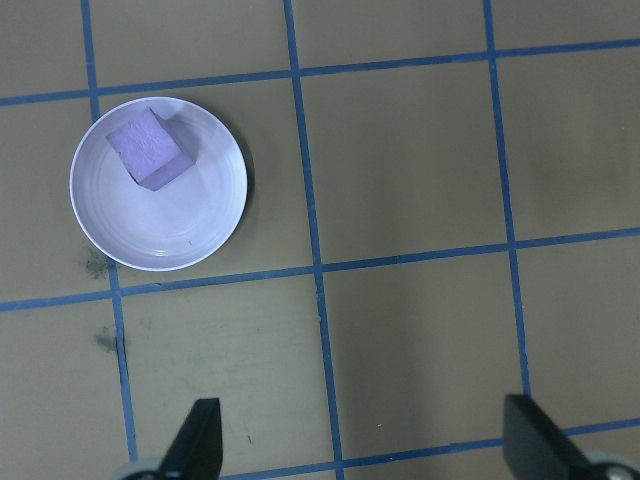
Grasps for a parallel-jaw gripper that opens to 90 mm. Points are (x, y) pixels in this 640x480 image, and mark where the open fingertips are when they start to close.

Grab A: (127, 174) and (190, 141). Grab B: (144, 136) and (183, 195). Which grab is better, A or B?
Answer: A

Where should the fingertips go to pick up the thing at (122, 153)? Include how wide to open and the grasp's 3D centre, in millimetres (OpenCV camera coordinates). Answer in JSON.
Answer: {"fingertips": [[123, 171], [182, 130]], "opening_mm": 79, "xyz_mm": [-193, -96, 516]}

